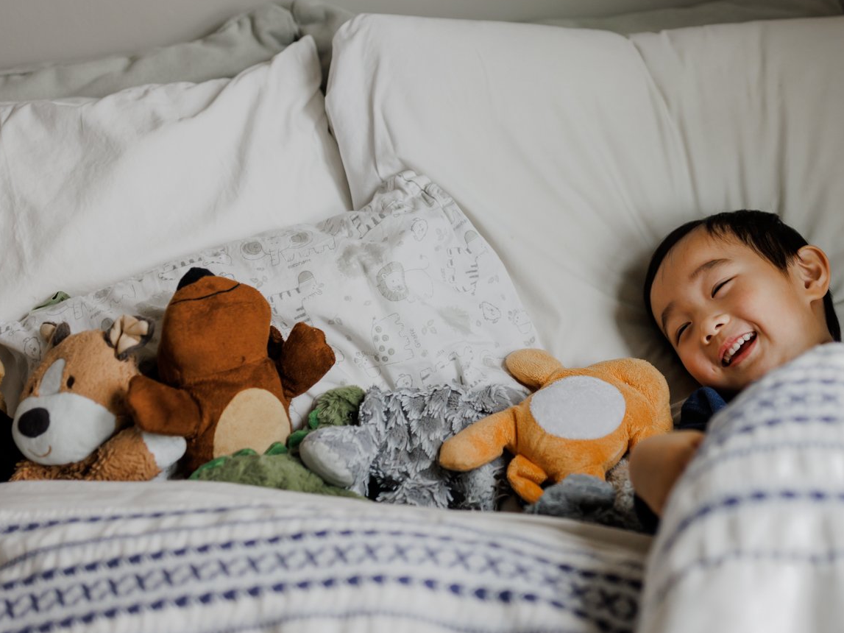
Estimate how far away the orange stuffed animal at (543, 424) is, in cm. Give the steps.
Edge pixels: (462, 429), (670, 429)
Actual size ≈ 23.5 cm
Apparent size = 670 - 462 = 208 px
Focal length ≈ 840 px
Distance from the camera = focal length · actual size / apparent size = 840 · 23.5 / 208 = 94.9 cm
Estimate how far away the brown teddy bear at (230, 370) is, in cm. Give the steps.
Edge pixels: (244, 283), (149, 433)
Actual size ≈ 18.7 cm
Apparent size = √((244 - 149)² + (433 - 283)²) = 178 px
Distance from the camera = focal length · actual size / apparent size = 840 · 18.7 / 178 = 88.2 cm
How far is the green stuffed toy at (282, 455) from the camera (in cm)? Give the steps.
Edge pixels: (190, 477), (360, 496)
Actual size ≈ 17.2 cm
Apparent size = √((360 - 190)² + (496 - 477)²) = 171 px
Distance from the camera = focal length · actual size / apparent size = 840 · 17.2 / 171 = 84.5 cm
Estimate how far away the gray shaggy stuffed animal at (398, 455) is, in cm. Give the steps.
Edge pixels: (301, 460), (505, 462)
Actual size ≈ 23.0 cm
Apparent size = √((505 - 301)² + (462 - 460)²) = 204 px
Distance from the camera = focal length · actual size / apparent size = 840 · 23.0 / 204 = 94.7 cm
